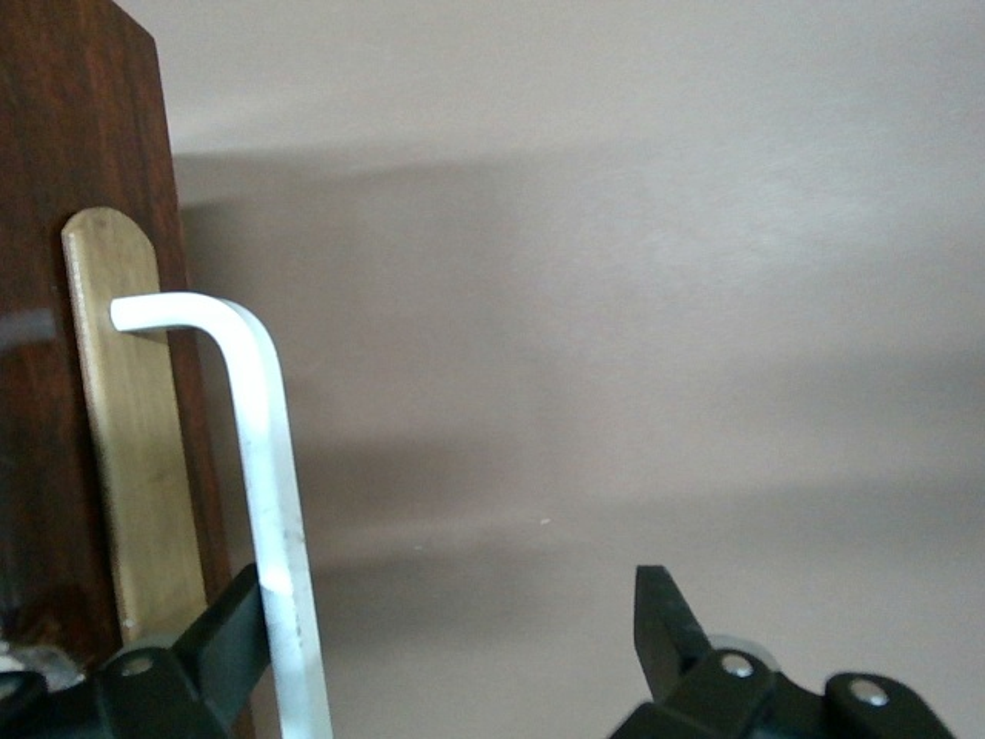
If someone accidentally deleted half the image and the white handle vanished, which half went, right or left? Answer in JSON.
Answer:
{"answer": "left"}
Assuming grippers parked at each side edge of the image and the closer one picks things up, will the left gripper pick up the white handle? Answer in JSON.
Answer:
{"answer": "yes"}
